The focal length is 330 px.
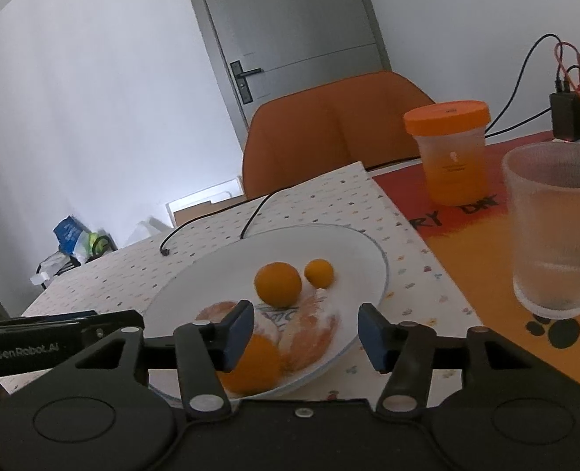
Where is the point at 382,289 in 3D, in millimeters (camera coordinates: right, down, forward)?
(57, 33, 195)

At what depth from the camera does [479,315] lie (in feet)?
0.645

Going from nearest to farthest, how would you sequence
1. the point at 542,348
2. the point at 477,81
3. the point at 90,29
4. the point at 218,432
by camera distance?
1. the point at 218,432
2. the point at 542,348
3. the point at 477,81
4. the point at 90,29

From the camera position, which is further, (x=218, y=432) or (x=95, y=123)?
(x=95, y=123)

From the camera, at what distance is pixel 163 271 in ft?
1.409

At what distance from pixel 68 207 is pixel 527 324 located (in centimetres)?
226.9

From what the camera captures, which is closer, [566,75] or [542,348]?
[542,348]

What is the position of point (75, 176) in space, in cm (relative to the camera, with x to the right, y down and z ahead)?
(-132.6, -35.5, 170.0)

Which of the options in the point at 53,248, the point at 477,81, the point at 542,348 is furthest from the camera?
the point at 53,248

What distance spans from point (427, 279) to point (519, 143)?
1.288ft

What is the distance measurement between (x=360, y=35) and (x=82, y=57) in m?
1.557

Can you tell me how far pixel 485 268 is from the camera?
0.235 metres

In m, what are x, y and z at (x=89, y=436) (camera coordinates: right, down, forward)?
(-0.035, 0.035, 0.042)

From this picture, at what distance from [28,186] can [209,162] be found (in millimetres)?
1334

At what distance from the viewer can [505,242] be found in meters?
0.253

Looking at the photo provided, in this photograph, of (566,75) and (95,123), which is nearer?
(566,75)

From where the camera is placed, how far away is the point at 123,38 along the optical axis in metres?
1.397

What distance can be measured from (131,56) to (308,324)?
5.999ft

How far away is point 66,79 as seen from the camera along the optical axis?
4.762ft

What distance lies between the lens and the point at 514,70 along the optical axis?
2.080 feet

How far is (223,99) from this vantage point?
1572mm

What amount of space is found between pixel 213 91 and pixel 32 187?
1.411m

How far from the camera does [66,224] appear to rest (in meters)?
1.694
